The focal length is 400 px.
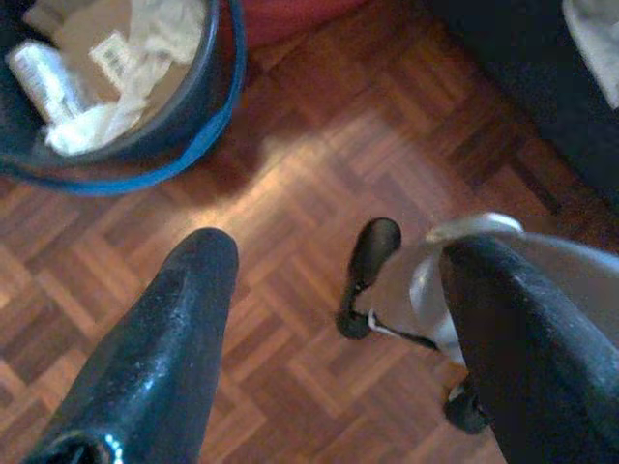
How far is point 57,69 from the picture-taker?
0.494 m

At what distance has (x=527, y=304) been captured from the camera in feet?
0.223

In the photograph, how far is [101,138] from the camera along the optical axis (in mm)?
464

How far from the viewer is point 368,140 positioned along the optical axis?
63.9 cm

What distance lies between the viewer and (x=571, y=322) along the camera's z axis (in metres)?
0.063

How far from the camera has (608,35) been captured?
41.7 cm

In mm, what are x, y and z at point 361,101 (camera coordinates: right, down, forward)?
(88, -211, 639)

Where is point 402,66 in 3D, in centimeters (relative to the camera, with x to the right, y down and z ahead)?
(15.7, -27.0, 63.8)

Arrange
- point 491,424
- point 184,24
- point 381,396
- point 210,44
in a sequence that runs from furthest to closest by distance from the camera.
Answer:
point 381,396
point 184,24
point 210,44
point 491,424

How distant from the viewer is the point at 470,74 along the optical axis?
0.637 meters

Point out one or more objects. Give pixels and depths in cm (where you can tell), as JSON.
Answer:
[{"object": "blue-rimmed bin", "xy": [125, 178]}, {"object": "wooden floor", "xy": [289, 164], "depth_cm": 64.0}]

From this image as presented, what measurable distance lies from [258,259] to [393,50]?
1.339 feet

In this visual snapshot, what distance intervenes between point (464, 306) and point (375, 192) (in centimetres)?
55.7

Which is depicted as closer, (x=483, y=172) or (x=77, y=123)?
(x=77, y=123)

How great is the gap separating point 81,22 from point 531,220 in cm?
72.4

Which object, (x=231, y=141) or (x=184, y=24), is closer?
(x=184, y=24)

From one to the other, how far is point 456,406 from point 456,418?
20 mm

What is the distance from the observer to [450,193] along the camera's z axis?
640 millimetres
